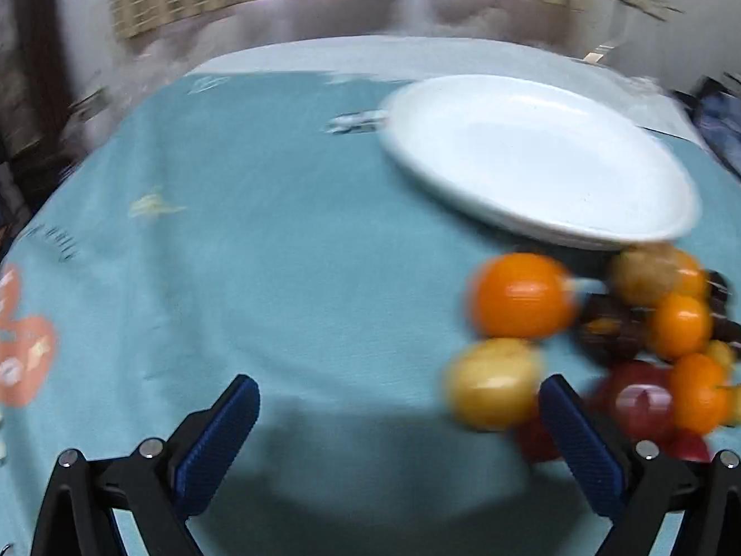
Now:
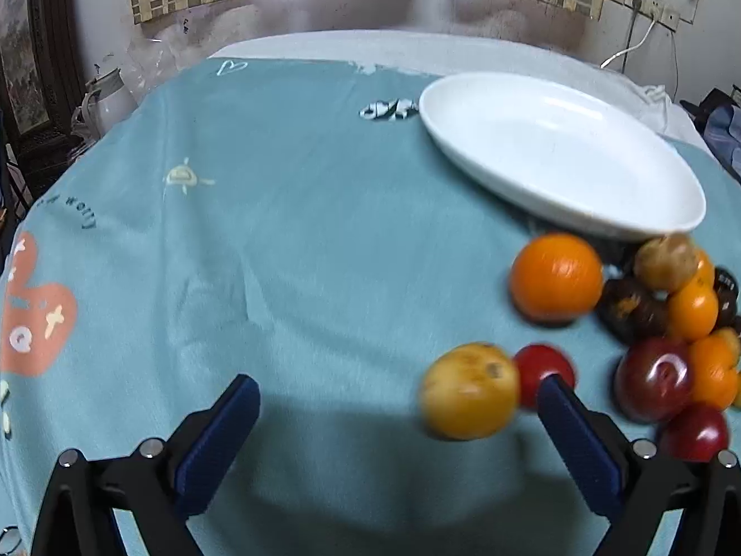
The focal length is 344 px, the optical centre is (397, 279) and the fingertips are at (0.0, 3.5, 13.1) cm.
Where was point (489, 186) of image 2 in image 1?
[453, 202]
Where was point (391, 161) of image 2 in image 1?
[356, 178]
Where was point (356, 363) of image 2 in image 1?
[312, 391]
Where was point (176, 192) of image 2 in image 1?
[145, 221]
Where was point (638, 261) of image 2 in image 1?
[614, 274]
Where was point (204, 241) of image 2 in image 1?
[170, 271]
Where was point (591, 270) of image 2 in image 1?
[561, 288]
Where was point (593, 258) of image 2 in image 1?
[564, 274]
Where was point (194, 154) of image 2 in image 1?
[166, 179]
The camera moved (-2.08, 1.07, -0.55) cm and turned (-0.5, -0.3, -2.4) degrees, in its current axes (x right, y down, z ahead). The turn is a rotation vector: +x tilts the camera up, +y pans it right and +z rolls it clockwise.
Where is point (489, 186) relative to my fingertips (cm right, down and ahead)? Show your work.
In image 1: (453, 202)
Lens distortion: too large to triangulate
Estimated depth ~ 19.6 cm
Right of the camera ~ 5.5 cm
Down from the camera ~ -5.5 cm
Offset = (right, down, depth) - fingertips = (5.5, -5.5, 19.6) - (0.0, 3.5, 13.1) = (5.5, -9.0, 6.5) cm
Is that point where the fingertips would close? no
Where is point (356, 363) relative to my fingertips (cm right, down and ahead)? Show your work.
In image 1: (312, 391)
Lens distortion: too large to triangulate
Estimated depth ~ 14.7 cm
Right of the camera = (x - centre x) * depth / focal length = (356 - 397) * 14.7 / 344 = -1.8 cm
Down from the camera = (y - centre y) * depth / focal length = (363 - 279) * 14.7 / 344 = 3.6 cm
Offset = (right, down, depth) - fingertips = (-1.8, 3.6, 14.7) - (0.0, 3.5, 13.1) = (-1.8, 0.1, 1.6) cm
Is that point where the fingertips would close? no
